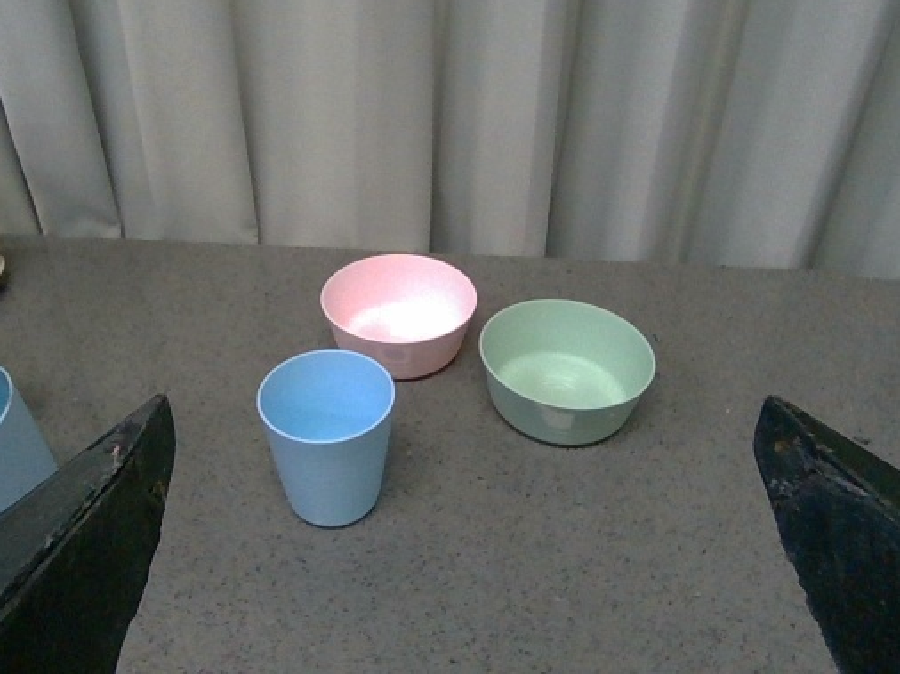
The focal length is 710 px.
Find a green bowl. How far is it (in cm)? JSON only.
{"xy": [571, 370], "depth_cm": 53.6}
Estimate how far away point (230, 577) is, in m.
0.392
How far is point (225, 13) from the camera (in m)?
0.597
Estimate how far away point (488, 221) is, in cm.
69.1
